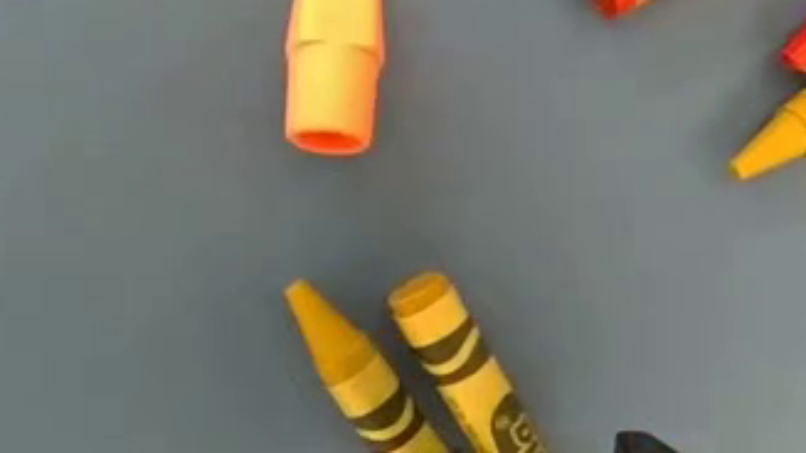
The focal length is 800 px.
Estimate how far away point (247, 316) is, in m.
0.106
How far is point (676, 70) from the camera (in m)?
0.109
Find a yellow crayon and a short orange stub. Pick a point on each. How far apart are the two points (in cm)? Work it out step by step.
Yellow crayon: pixel (375, 402), depth ≈ 10.6 cm
Short orange stub: pixel (336, 13), depth ≈ 9.1 cm
Offset in the image plane ≈ 4.6 cm
Depth offset = 10.6 - 9.1 = 1.5 cm
Total distance = √(offset in the image plane² + depth offset²) = √(4.6² + 1.5²) = 4.8 cm
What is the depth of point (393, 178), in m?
0.105
